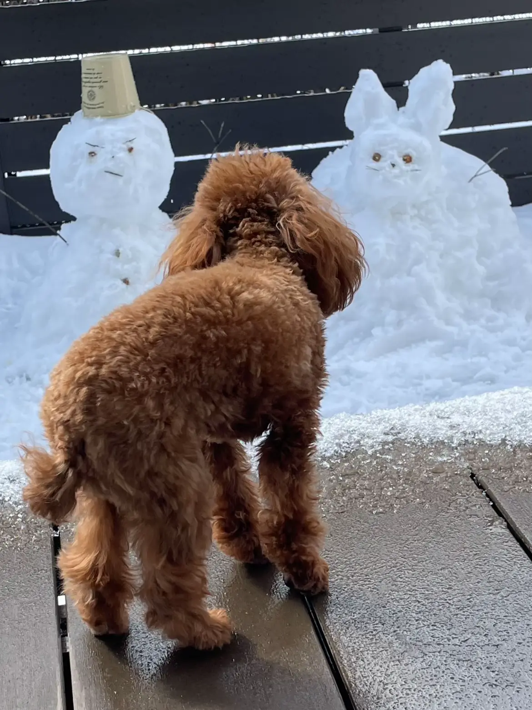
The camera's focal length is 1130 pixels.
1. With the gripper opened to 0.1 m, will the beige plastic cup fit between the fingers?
Yes
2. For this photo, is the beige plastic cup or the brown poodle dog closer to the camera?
The brown poodle dog
